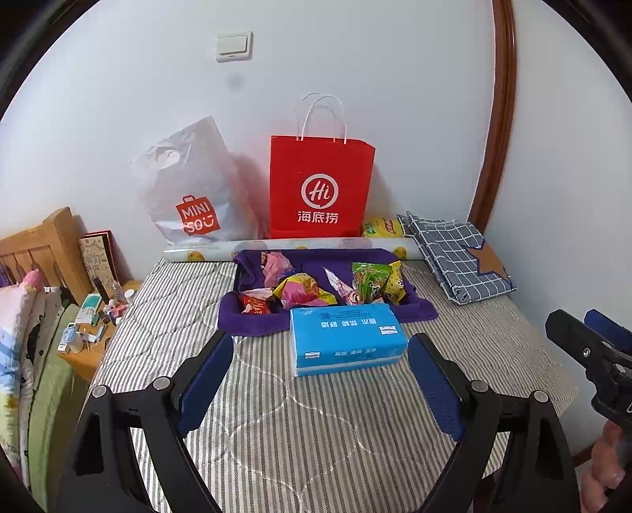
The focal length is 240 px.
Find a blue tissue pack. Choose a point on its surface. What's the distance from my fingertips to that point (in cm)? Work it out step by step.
Where the fingertips would meet: at (320, 332), depth ≈ 13.1 cm
Blue tissue pack: at (348, 339), depth ≈ 30.3 cm
Forward = object depth − fingertip depth = 30.3 − 13.1 = 17.2 cm
Right of the fingertips ≈ 3.6 cm
Down from the fingertips ≈ 5.7 cm
Distance = √(forward² + right² + down²) = √(17.2² + 3.6² + 5.7²) = 18.5 cm
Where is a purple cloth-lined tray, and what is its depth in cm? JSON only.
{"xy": [253, 324], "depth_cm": 35.3}
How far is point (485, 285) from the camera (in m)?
0.490
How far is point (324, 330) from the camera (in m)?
0.313
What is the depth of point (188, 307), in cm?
40.1
